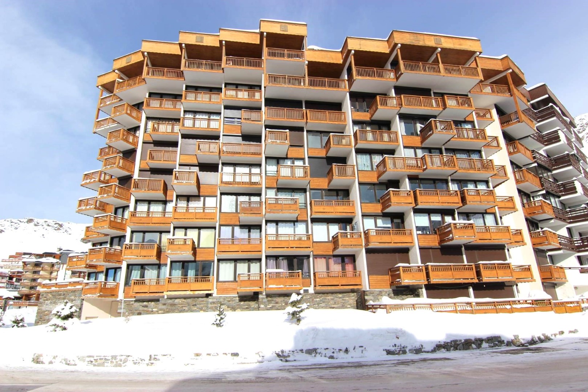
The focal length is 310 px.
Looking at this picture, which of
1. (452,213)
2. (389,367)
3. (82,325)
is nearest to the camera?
(389,367)

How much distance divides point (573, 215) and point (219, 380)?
46699 millimetres

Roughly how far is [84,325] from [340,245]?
18.5 meters

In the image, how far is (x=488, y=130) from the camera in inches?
1428

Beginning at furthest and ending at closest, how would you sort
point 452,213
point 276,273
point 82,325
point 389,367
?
1. point 452,213
2. point 276,273
3. point 82,325
4. point 389,367

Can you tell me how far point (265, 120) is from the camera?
3053cm

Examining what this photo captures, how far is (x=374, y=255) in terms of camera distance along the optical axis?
1094 inches

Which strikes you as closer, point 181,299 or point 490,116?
point 181,299

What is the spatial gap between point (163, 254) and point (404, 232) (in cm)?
2144

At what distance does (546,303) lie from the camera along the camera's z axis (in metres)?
22.1

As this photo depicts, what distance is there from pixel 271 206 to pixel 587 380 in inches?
839

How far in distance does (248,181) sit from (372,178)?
11745 millimetres

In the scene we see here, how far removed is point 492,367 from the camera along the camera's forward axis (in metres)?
11.3

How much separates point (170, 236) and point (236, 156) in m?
9.20

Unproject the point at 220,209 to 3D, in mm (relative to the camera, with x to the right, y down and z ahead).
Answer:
(-6772, 1281, 28766)

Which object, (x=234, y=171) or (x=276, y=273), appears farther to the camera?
(x=234, y=171)

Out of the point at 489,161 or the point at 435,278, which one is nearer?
the point at 435,278

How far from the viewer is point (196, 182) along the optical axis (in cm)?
2809

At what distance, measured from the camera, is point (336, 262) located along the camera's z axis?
28359mm

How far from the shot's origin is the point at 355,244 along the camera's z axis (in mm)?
26812

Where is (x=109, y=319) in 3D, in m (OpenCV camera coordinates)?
(-13.76, 9.21, 23.44)

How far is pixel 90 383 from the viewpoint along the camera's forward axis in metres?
10.3

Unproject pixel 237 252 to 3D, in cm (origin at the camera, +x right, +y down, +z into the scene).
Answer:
(-481, 474, 2655)
